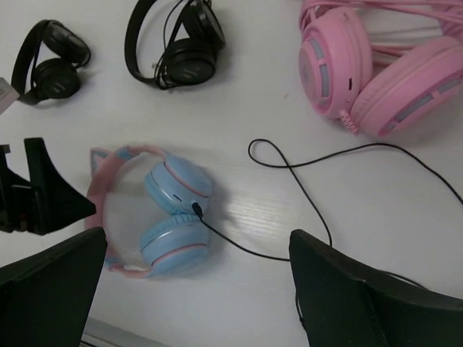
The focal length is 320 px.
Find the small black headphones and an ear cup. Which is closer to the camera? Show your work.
Small black headphones: pixel (55, 79), depth ≈ 50.6 cm
Ear cup: pixel (422, 79), depth ≈ 26.4 cm
Comparison: 26.4 < 50.6
Closer: ear cup
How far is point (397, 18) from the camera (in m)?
0.372
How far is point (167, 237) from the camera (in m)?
0.356
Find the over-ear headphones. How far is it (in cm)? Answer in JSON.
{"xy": [174, 245], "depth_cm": 35.6}
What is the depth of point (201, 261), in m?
0.382
